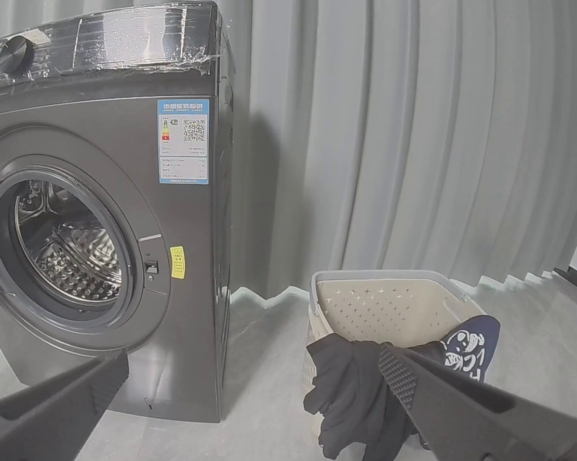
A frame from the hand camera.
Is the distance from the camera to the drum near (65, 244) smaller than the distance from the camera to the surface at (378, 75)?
Yes.
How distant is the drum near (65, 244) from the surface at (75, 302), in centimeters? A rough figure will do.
27 centimeters.
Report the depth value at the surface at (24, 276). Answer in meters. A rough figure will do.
0.40 meters.
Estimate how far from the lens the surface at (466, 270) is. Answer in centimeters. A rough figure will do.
126 centimeters.
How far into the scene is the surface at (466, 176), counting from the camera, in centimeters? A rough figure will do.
103 centimeters.
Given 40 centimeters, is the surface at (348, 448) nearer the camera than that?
No.
